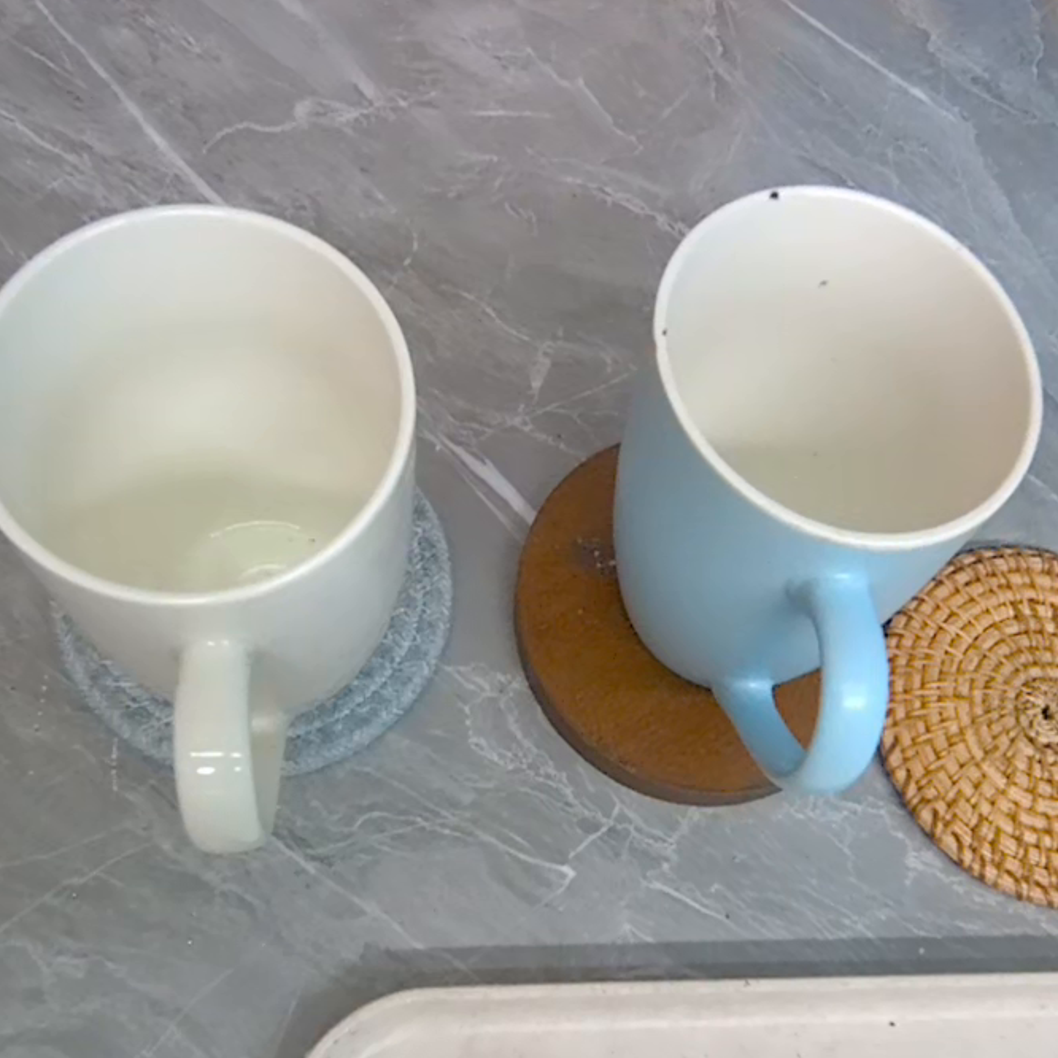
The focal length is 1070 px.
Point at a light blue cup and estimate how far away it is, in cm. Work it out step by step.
Position in the image: (741, 572)
Endpoints: (638, 385), (954, 555)
Apparent span = √((954 - 638)² + (555 - 385)²) = 359 px
Real span ≈ 7.0 cm
Distance = focal length × real span / apparent span = 1070 × 7.0 / 359 = 20.9 cm
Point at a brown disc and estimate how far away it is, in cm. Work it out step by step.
Position in the image: (571, 636)
Endpoints: (544, 503), (683, 803)
Apparent span = √((683 - 544)² + (803 - 503)²) = 331 px
Real span ≈ 9.2 cm
Distance = focal length × real span / apparent span = 1070 × 9.2 / 331 = 29.7 cm
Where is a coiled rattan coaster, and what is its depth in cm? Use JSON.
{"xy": [1047, 726], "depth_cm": 32.2}
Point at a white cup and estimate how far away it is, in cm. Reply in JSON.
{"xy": [189, 437], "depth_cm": 26.0}
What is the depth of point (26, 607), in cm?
29.4
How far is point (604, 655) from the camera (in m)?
0.302
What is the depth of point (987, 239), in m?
0.399
